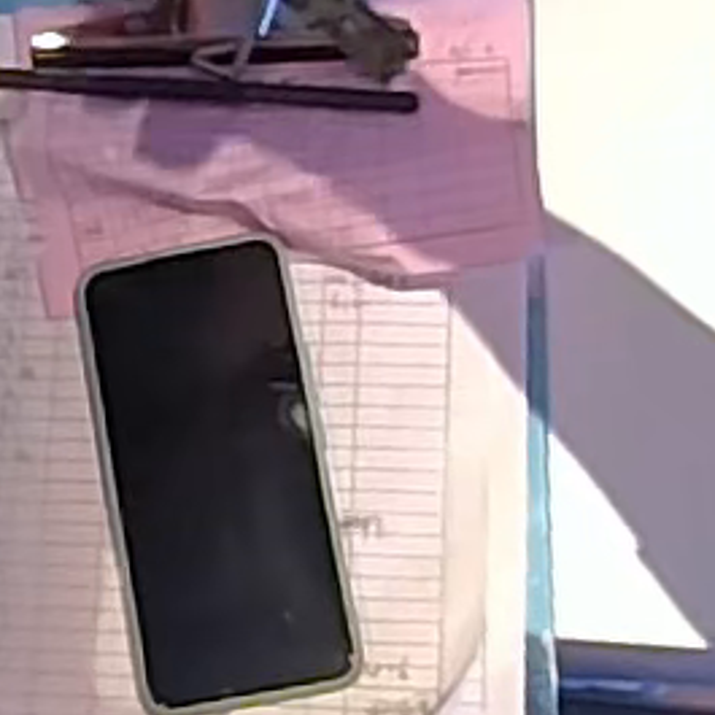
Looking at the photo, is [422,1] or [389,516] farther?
[422,1]

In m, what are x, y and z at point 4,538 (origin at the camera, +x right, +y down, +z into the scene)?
(-0.125, 0.064, 0.524)

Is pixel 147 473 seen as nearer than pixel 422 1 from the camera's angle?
Yes

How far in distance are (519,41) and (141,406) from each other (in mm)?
188

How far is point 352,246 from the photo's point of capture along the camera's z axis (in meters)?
0.524

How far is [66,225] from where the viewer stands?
1.808 ft

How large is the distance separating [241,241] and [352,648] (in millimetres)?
149

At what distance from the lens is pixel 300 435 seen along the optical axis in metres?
0.518

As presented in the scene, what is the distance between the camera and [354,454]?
1.721 ft

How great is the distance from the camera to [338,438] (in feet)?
1.729

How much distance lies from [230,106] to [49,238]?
0.273 ft

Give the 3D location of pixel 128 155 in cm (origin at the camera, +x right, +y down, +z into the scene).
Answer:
(-8.2, -7.3, 54.1)

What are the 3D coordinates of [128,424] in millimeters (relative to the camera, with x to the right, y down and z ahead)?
(-80, 23, 522)

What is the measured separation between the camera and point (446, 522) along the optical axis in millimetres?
518

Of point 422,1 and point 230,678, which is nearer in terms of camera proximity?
point 230,678

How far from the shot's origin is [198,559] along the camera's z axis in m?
0.509

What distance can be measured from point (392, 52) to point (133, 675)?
0.241 meters

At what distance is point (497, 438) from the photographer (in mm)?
524

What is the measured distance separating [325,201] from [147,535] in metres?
0.130

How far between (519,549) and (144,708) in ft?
0.455

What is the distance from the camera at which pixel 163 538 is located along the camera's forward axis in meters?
0.512
